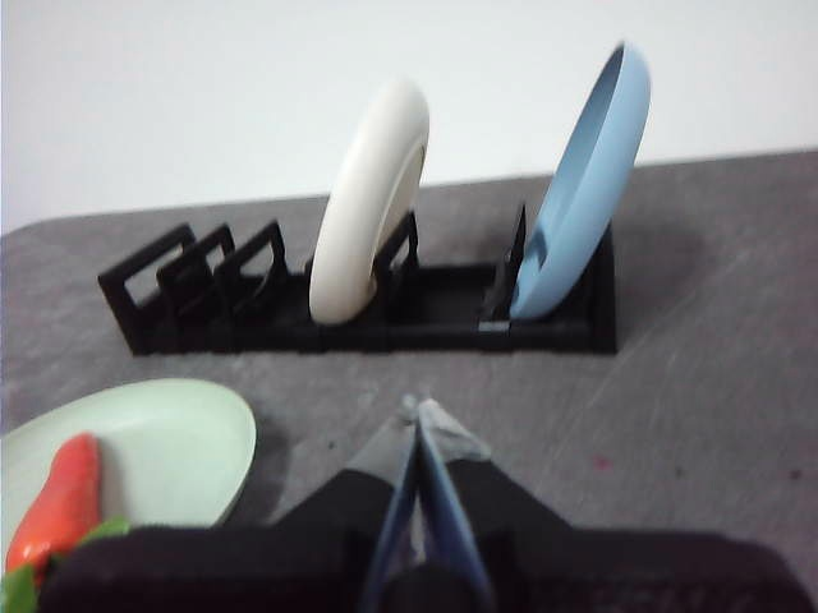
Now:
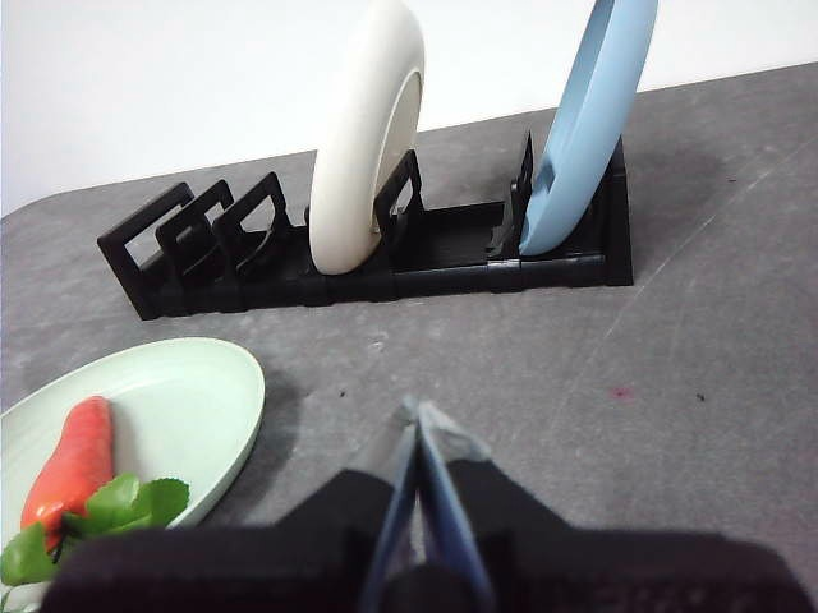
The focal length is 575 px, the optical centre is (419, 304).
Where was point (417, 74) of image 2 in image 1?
[422, 143]
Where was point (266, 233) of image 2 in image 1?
[263, 278]
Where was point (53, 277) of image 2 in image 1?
[44, 305]
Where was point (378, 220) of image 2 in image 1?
[376, 277]
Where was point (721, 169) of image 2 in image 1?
[702, 247]
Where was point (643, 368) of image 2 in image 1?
[624, 439]
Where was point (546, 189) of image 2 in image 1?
[537, 257]
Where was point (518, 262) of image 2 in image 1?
[508, 325]
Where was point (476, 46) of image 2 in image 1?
[476, 112]
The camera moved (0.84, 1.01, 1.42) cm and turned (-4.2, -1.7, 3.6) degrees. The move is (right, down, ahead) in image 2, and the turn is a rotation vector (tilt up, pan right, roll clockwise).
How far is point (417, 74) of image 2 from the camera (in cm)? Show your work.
In image 1: (422, 143)
Lens distortion: small
Without the rotation = (422, 143) rotated by (4.2, 1.7, -3.6) degrees = (428, 96)
Parallax in y = 96 − 74 = 22 px
Pixels from centre = 96 − 304 = -208 px
Depth = (focal length × move down − pixels from centre × move ahead) ÷ parallax = (575 × 1.01 − (-208) × 1.42) ÷ 22 = (580.75 − (-295.36)) ÷ 22 = 876.11 ÷ 22 = 39.8 cm
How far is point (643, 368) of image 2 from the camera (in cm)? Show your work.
In image 1: (624, 439)
Lens distortion: small
Without the rotation = (624, 439) rotated by (4.2, 1.7, -3.6) degrees = (647, 383)
Parallax in y = 383 − 368 = 15 px
Pixels from centre = 383 − 304 = 79 px
Depth = (focal length × move down − pixels from centre × move ahead) ÷ parallax = (575 × 1.01 − 79 × 1.42) ÷ 15 = (580.75 − 112.18) ÷ 15 = 468.57 ÷ 15 = 31.2 cm
